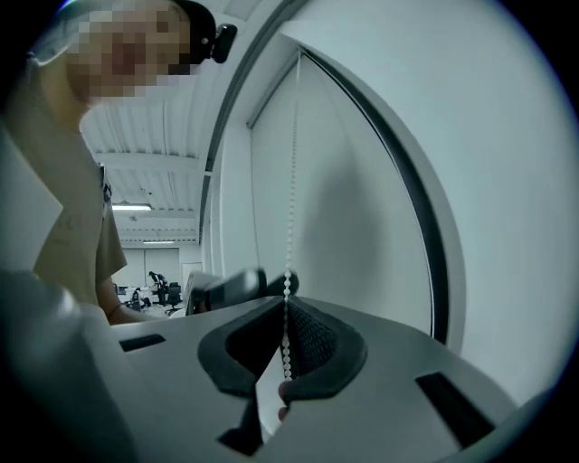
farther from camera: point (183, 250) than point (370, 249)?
Yes.
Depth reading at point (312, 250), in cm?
44.0
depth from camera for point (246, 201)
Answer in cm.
85.6
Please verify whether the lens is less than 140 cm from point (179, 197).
No.
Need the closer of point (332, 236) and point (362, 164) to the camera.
point (362, 164)
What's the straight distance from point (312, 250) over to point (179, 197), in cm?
325.3
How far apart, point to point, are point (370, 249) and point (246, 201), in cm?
76.4
